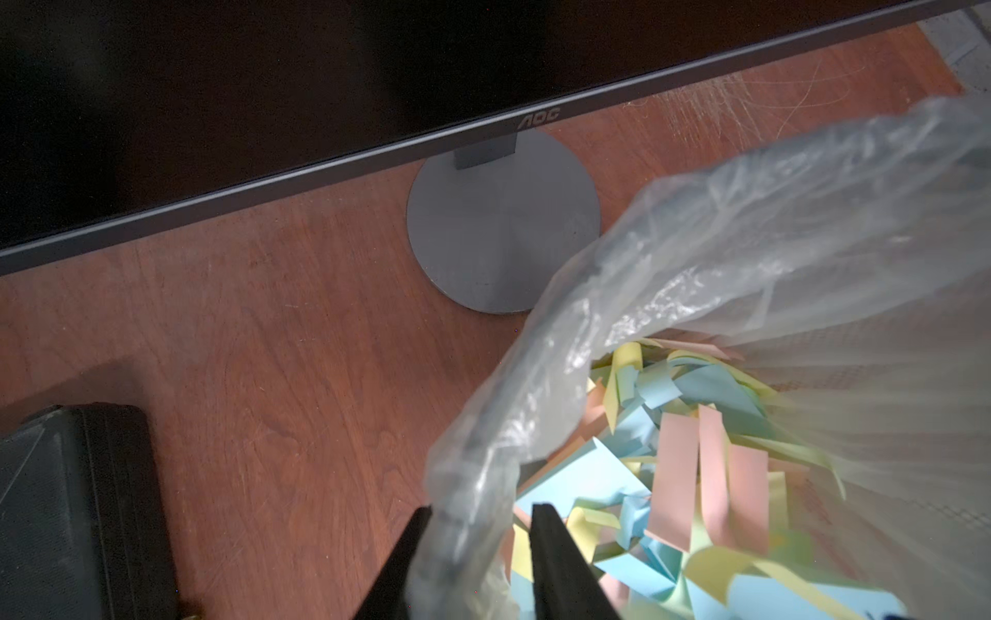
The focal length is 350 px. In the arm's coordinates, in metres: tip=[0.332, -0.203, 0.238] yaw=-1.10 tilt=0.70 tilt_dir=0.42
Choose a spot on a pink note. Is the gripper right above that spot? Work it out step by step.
Pink note: pixel (672, 500)
Where the gripper would land: (490, 509)
Offset right in the picture ≈ 0.091 m
Offset up in the picture ≈ -0.017 m (as if seen from straight overhead; perspective puts the point's pixel above the landing spot)
Picture right, in the arm's axes = (cos(yaw), sin(yaw)) = (cos(-1.10), sin(-1.10)) = (0.454, -0.891)
Picture up, in the arm's axes = (-sin(yaw), cos(yaw)) = (0.891, 0.454)
Move = offset right * picture right + offset up * picture up = 0.091 * (0.454, -0.891) + (-0.017) * (0.891, 0.454) = (0.026, -0.089) m
New position = tip + move = (0.332, -0.203) + (0.026, -0.089) = (0.358, -0.292) m
Length of the move = sqrt(0.026^2 + (-0.089)^2) = 0.093 m
Lined up (within 0.02 m)? 0.093 >= 0.02, so no
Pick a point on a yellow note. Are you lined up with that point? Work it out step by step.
Yellow note: pixel (710, 562)
Where the gripper would land: (490, 509)
Offset right in the picture ≈ 0.109 m
Offset up in the picture ≈ -0.046 m
Picture right, in the arm's axes = (cos(yaw), sin(yaw)) = (cos(-1.10), sin(-1.10)) = (0.454, -0.891)
Picture up, in the arm's axes = (-sin(yaw), cos(yaw)) = (0.891, 0.454)
Move = offset right * picture right + offset up * picture up = 0.109 * (0.454, -0.891) + (-0.046) * (0.891, 0.454) = (0.009, -0.118) m
New position = tip + move = (0.332, -0.203) + (0.009, -0.118) = (0.341, -0.321) m
Length of the move = sqrt(0.009^2 + (-0.118)^2) = 0.118 m
Lined up (within 0.02 m)? 0.118 >= 0.02, so no
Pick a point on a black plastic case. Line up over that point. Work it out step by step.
Black plastic case: pixel (84, 537)
Where the gripper would land: (490, 509)
Offset right in the picture ≈ -0.278 m
Offset up in the picture ≈ -0.059 m
Picture right, in the arm's axes = (cos(yaw), sin(yaw)) = (cos(-1.10), sin(-1.10)) = (0.454, -0.891)
Picture up, in the arm's axes = (-sin(yaw), cos(yaw)) = (0.891, 0.454)
Move = offset right * picture right + offset up * picture up = -0.278 * (0.454, -0.891) + (-0.059) * (0.891, 0.454) = (-0.179, 0.221) m
New position = tip + move = (0.332, -0.203) + (-0.179, 0.221) = (0.153, 0.018) m
Length of the move = sqrt((-0.179)^2 + 0.221^2) = 0.284 m
Lined up before the move (within 0.02 m)? 0.284 >= 0.02, so no
